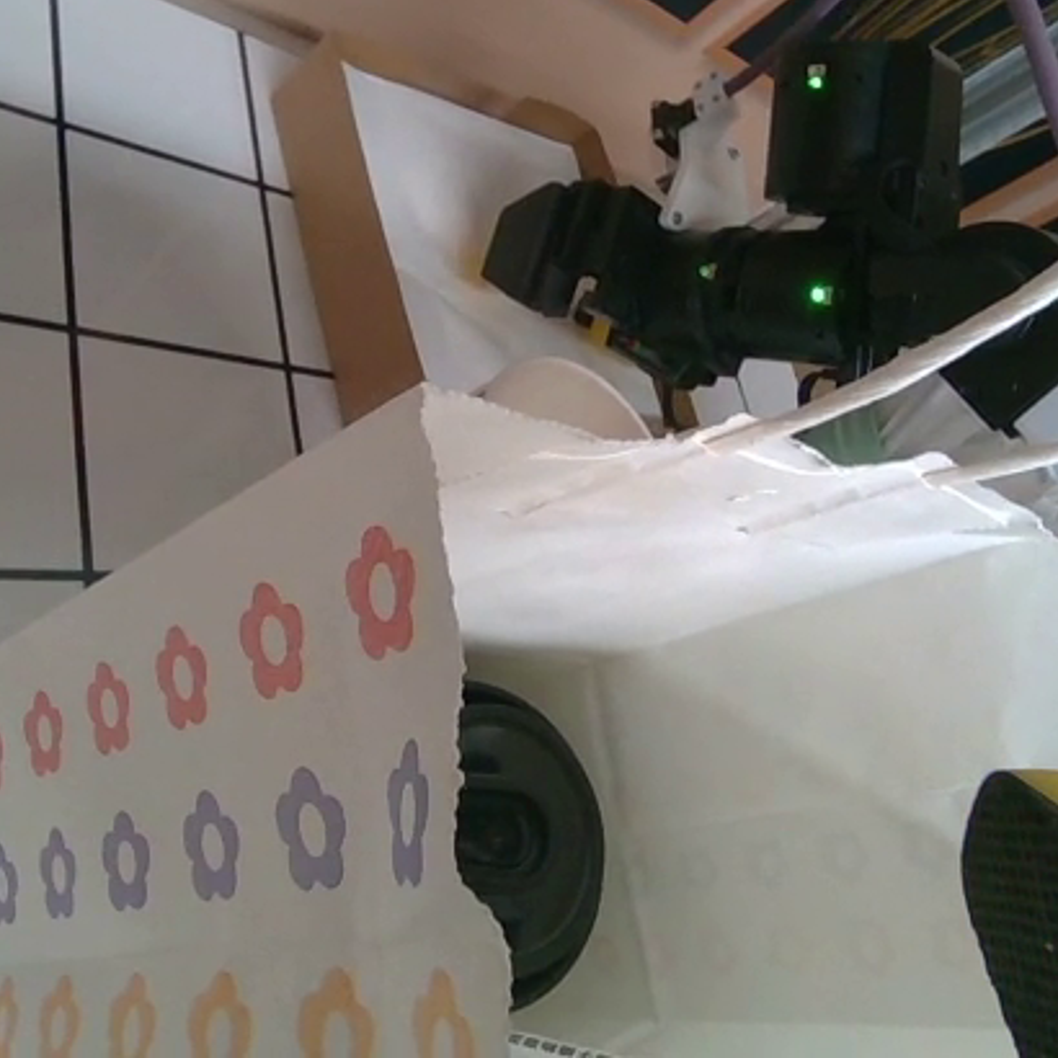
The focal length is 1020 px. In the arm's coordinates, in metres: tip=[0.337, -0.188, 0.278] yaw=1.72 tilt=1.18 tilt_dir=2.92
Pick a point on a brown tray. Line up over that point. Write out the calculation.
Brown tray: pixel (316, 158)
Where the gripper would land: (412, 832)
Gap right in the picture: about 0.105 m, ignoring height (the point only appears left of the landing spot because of the viewpoint)
Gap up in the picture: about 0.364 m
Picture right, in the arm's axes = (cos(yaw), sin(yaw)) = (cos(1.72), sin(1.72)) = (-0.149, 0.989)
Picture up, in the arm's axes = (-sin(yaw), cos(yaw)) = (-0.989, -0.149)
Move = gap right * picture right + gap up * picture up = 0.105 * (-0.149, 0.989) + 0.364 * (-0.989, -0.149) = (-0.376, 0.050) m
Goal = tip + move = (0.337, -0.188) + (-0.376, 0.050) = (-0.039, -0.138) m
Distance to move = sqrt((-0.376)^2 + 0.050^2) = 0.379 m
Lined up already (within 0.02 m)? 0.379 >= 0.02, so no
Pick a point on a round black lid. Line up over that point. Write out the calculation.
Round black lid: pixel (543, 839)
Where the gripper would land: (412, 832)
Gap right in the picture: about 0.152 m
Gap up in the picture: about 0.041 m
Picture right, in the arm's axes = (cos(yaw), sin(yaw)) = (cos(1.72), sin(1.72)) = (-0.149, 0.989)
Picture up, in the arm's axes = (-sin(yaw), cos(yaw)) = (-0.989, -0.149)
Move = gap right * picture right + gap up * picture up = 0.152 * (-0.149, 0.989) + 0.041 * (-0.989, -0.149) = (-0.063, 0.144) m
Goal = tip + move = (0.337, -0.188) + (-0.063, 0.144) = (0.274, -0.044) m
Distance to move = sqrt((-0.063)^2 + 0.144^2) = 0.157 m
Lined up already (within 0.02 m)? 0.157 >= 0.02, so no
